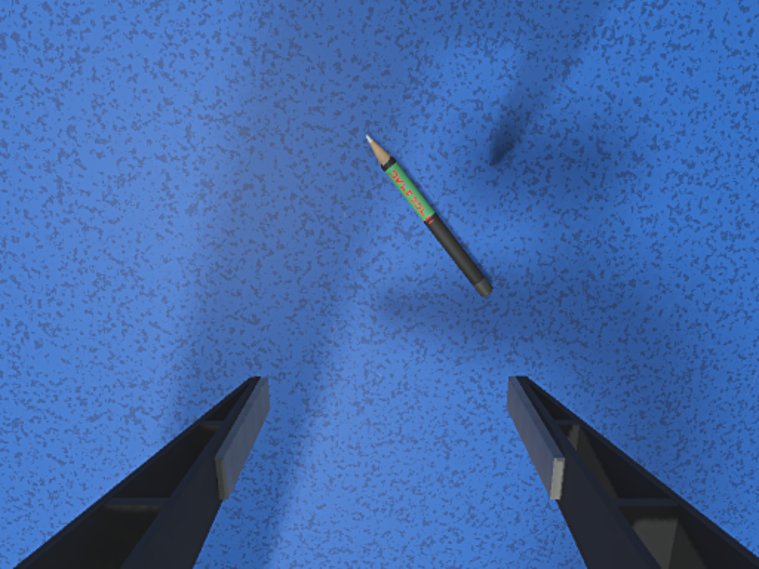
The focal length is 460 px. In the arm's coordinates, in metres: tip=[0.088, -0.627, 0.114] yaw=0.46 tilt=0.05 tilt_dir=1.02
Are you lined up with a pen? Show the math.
Pen: pixel (432, 220)
Going straight down, the gripper lands at: (376, 293)
Offset right in the image ~ 0.025 m
Offset up in the image ~ 0.035 m
Image right, in the arm's axes = (cos(yaw), sin(yaw)) = (cos(0.46), sin(0.46)) = (0.896, 0.444)
Image up, in the arm's axes = (-sin(yaw), cos(yaw)) = (-0.444, 0.896)
Move = offset right * image right + offset up * image up = 0.025 * (0.896, 0.444) + 0.035 * (-0.444, 0.896) = (0.007, 0.042) m
New position = tip + move = (0.088, -0.627) + (0.007, 0.042) = (0.095, -0.585) m
Distance to move = sqrt(0.007**2 + 0.042**2) = 0.043 m
Lined up (within 0.02 m)? 0.043 >= 0.02, so no
